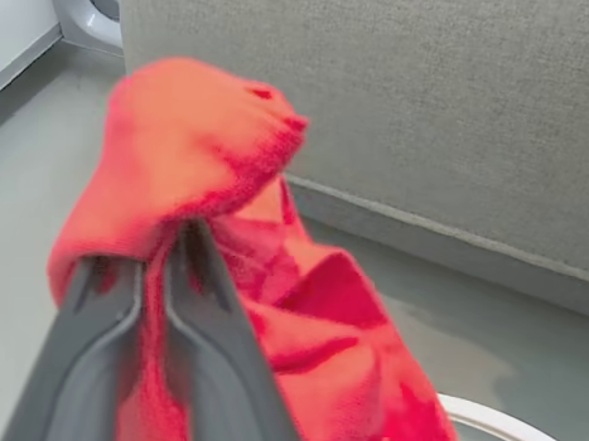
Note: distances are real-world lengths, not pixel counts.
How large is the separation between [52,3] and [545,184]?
1.859 feet

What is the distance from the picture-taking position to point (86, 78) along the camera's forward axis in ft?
2.495

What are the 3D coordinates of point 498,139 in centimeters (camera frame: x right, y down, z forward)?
(12.0, -5.0, 41.1)

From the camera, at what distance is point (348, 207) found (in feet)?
1.680

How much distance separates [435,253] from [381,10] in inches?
8.66

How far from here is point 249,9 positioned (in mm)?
408

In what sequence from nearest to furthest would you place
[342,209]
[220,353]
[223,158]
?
[220,353], [223,158], [342,209]

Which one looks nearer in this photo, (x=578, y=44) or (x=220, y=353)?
(x=220, y=353)

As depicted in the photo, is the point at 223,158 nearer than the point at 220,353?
No

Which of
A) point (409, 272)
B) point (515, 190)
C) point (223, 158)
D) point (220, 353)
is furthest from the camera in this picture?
point (409, 272)

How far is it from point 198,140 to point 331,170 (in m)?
0.391

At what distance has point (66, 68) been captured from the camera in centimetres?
77.3

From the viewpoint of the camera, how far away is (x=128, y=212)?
0.287 ft

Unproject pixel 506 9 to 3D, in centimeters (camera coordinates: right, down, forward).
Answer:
(11.2, -11.5, 36.2)

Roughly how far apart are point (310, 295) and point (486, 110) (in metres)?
0.305

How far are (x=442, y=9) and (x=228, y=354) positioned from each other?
337 mm

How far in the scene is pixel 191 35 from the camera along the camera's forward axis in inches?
17.29

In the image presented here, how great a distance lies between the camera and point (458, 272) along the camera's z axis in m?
0.603

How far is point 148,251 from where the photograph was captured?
8.8 centimetres

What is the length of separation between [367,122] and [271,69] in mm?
74

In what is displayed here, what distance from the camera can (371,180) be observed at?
0.474 m

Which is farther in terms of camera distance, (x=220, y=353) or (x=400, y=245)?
(x=400, y=245)

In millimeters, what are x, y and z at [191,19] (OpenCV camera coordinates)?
(-72, -145, 431)
